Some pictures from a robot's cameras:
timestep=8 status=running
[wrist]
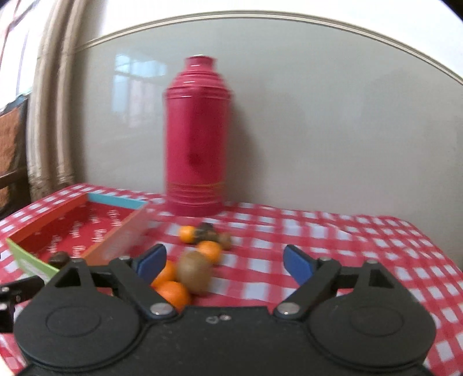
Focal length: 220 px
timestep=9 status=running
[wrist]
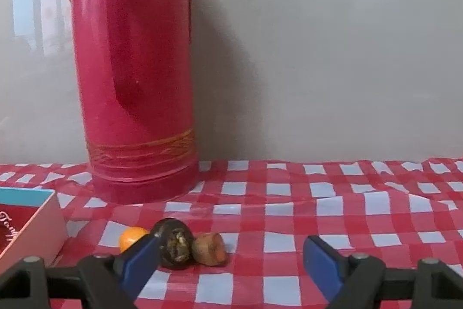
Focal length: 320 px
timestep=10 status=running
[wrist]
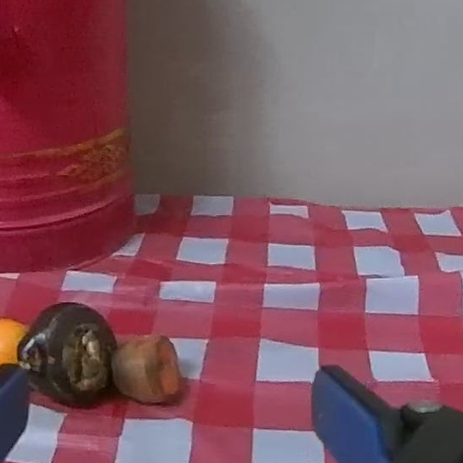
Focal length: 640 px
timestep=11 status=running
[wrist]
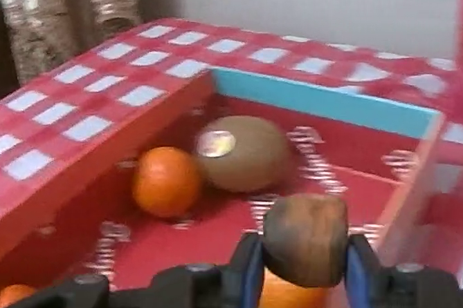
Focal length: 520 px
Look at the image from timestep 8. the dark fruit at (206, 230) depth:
362 mm
